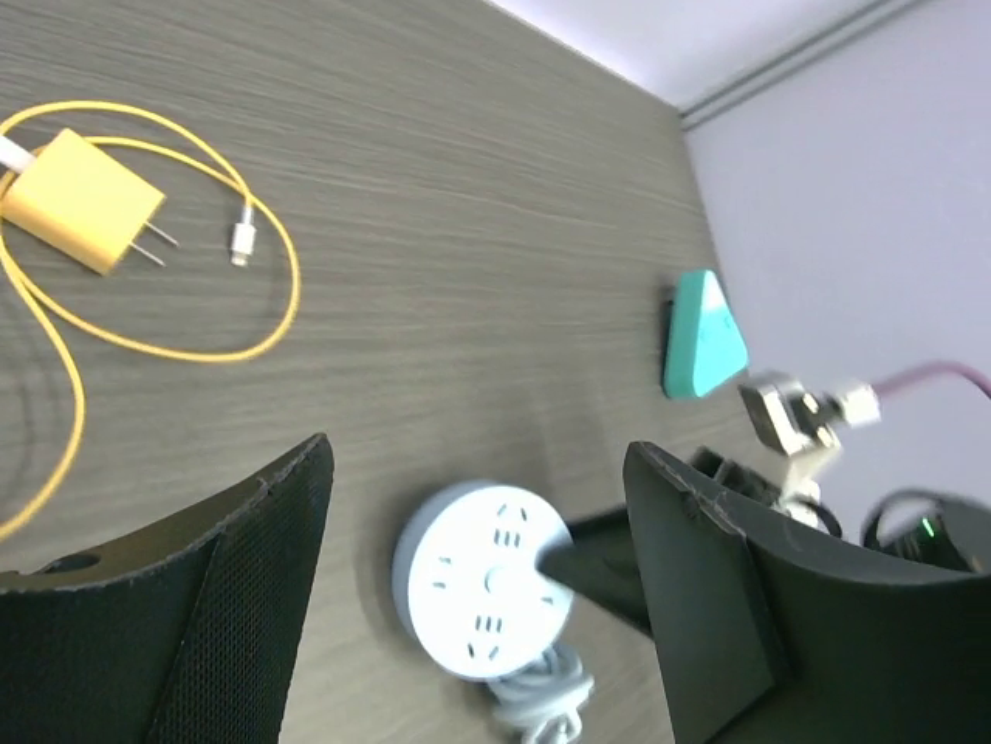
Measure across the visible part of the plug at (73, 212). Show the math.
True size ~ 4.4 cm
Endpoints: (52, 245), (112, 156)
Size in the image = sqrt((112 - 52)**2 + (245 - 156)**2) = 107 px
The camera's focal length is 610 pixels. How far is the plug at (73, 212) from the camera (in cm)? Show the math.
Distance = focal length * true size / size in the image = 610 * 4.4 / 107 = 25.1 cm
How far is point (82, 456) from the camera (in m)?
0.242
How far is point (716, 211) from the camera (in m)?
0.814
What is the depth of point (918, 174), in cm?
65.8
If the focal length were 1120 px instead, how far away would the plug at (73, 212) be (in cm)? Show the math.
Distance = focal length * true size / size in the image = 1120 * 4.4 / 107 = 46.1 cm
